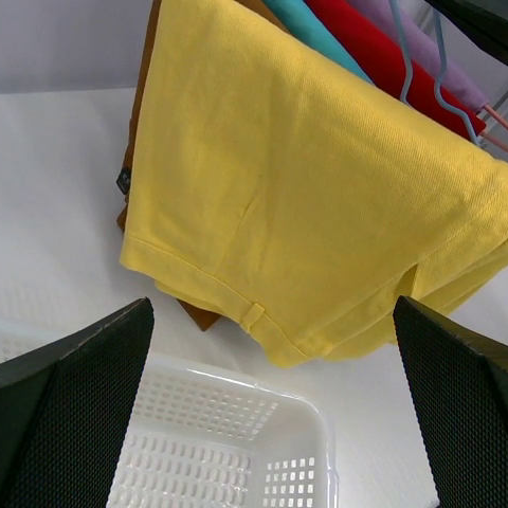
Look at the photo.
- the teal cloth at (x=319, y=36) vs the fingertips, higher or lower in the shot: higher
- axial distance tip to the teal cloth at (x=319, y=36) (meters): 0.285
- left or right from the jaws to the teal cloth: right
